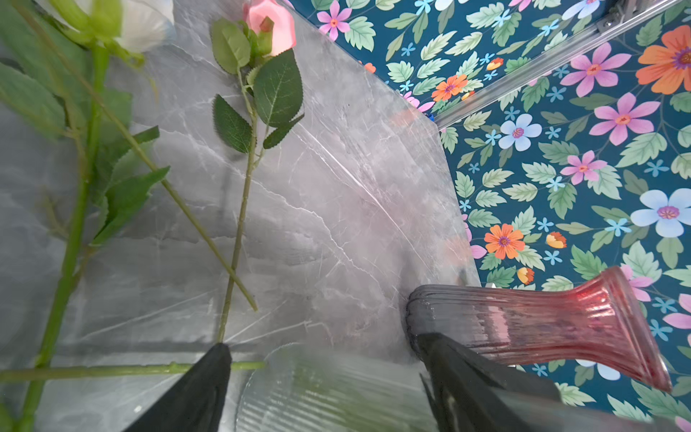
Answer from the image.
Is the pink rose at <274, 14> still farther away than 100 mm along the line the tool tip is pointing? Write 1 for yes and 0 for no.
1

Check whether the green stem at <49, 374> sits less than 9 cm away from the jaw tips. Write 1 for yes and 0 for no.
0

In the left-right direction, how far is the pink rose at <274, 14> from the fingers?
Left by 58 mm.

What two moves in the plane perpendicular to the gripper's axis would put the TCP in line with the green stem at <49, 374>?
Left by 137 mm and down by 27 mm.

